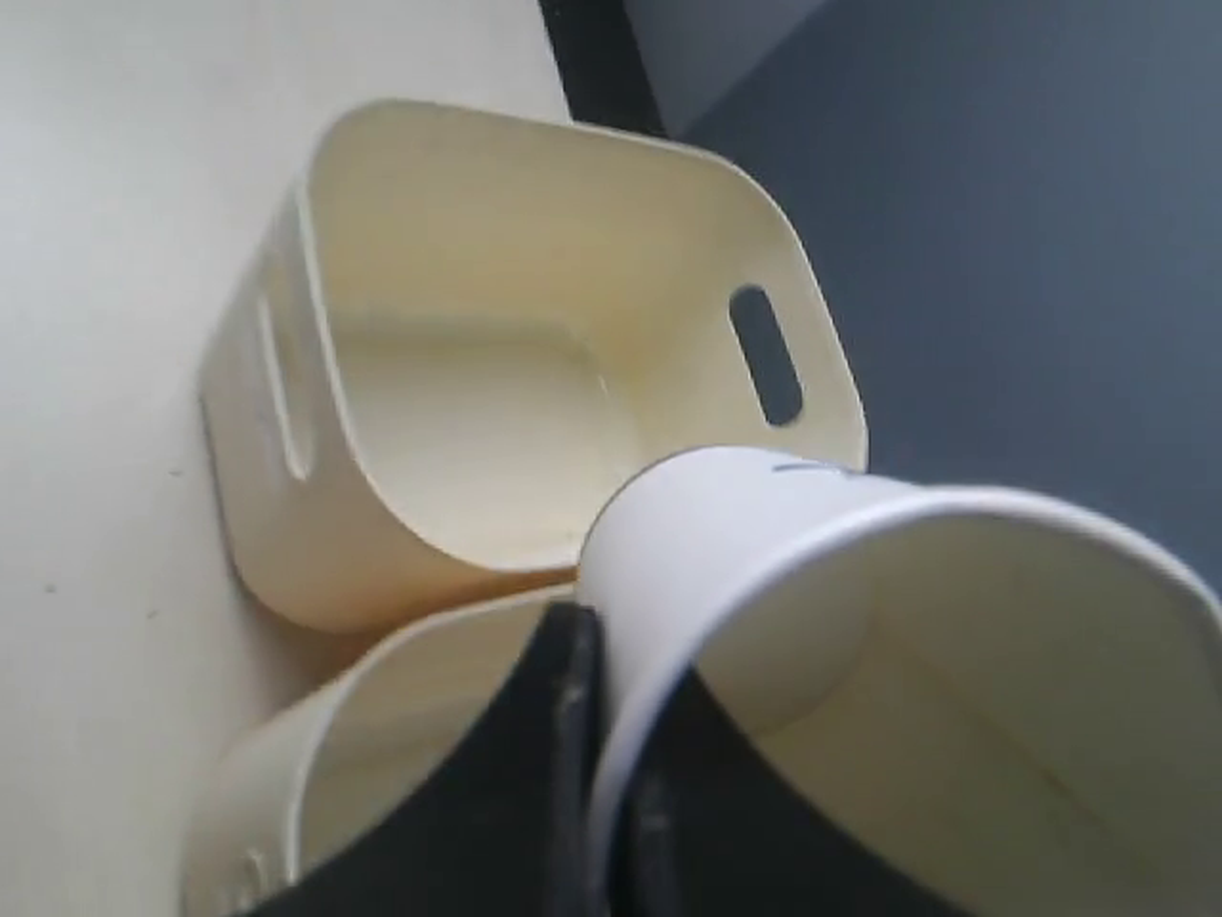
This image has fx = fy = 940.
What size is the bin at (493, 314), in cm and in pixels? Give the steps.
Real size ≈ 26.6 cm
Opposite edges: (205, 407), (804, 259)
Apparent size = √((804 − 205)² + (407 − 259)²) = 617 px
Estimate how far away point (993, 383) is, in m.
0.652
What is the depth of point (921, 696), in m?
0.152
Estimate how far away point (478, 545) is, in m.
0.427
